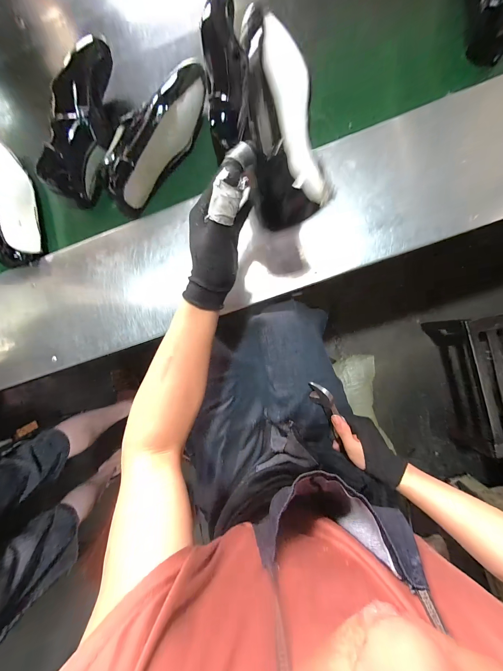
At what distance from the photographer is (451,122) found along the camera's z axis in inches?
15.39

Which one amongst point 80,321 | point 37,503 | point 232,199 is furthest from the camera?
point 37,503

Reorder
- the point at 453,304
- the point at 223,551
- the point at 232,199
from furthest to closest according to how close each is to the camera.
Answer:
1. the point at 453,304
2. the point at 223,551
3. the point at 232,199

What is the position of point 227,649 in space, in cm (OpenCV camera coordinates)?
(-1.6, 21.8, 17.3)

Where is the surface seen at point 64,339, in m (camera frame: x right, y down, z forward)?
(-0.367, 0.008, 0.489)

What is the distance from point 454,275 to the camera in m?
0.999

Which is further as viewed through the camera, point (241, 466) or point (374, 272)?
point (374, 272)

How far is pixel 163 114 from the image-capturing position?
41.1 centimetres

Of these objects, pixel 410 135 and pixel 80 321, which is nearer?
pixel 410 135

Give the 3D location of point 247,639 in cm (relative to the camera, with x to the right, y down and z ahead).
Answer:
(-0.3, 22.0, 18.1)

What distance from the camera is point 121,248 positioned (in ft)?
1.546

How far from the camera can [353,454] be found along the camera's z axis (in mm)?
416

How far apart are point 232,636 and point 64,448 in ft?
2.868

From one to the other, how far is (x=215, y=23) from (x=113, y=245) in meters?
0.402

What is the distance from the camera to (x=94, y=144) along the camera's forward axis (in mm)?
469

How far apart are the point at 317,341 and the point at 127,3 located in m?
0.801

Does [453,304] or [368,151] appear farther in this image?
[453,304]

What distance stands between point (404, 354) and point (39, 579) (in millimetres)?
1481

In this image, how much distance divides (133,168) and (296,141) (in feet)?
1.000

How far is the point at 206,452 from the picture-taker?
495mm

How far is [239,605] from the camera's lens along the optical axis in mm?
209

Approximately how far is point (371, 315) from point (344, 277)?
22.1cm

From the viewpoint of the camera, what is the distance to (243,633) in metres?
0.184
